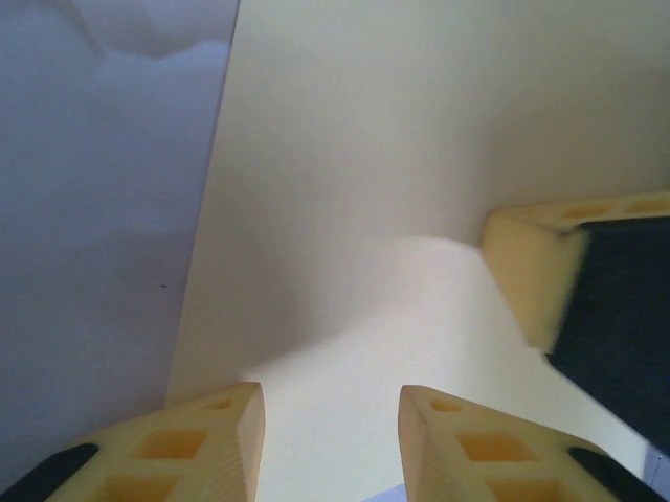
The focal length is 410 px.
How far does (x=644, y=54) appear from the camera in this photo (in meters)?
0.193

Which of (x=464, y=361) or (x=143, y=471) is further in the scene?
(x=464, y=361)

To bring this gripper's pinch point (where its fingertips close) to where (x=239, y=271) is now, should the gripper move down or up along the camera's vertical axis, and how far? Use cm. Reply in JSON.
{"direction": "up", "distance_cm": 3.1}

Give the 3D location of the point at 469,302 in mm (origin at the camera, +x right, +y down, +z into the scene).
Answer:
(52, 18, 151)

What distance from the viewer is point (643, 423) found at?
88 millimetres

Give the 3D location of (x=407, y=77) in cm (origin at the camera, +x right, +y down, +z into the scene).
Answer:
(2.0, -4.5, 10.4)

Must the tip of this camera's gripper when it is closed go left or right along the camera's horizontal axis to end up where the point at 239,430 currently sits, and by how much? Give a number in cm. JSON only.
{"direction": "left", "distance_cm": 1.7}

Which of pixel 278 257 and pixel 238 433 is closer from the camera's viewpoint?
pixel 238 433

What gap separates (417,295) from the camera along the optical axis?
0.427 ft

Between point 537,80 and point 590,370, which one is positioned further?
point 537,80

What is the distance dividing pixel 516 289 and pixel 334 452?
2.83 inches

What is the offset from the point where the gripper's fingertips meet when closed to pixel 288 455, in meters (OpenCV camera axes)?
(-0.012, 0.021, 0.019)

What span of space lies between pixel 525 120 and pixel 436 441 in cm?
12.0

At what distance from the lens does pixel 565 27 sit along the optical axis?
14.4cm

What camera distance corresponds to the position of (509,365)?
7.36 inches

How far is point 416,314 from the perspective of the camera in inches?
5.21

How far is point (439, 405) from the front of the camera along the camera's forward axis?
0.266 feet

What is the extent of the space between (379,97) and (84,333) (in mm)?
81

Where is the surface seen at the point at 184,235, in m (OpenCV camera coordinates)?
(-0.028, -0.004, 0.079)

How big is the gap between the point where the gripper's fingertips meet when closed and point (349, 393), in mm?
30

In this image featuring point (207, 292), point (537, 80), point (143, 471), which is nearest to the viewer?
point (143, 471)

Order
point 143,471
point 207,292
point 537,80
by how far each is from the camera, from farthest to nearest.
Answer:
point 537,80 → point 207,292 → point 143,471

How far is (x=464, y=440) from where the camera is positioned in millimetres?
72

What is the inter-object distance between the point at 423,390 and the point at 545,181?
0.117 m

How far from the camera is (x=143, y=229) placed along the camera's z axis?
2.92 inches

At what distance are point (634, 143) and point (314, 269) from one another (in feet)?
0.686

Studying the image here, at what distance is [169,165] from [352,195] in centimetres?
4.5
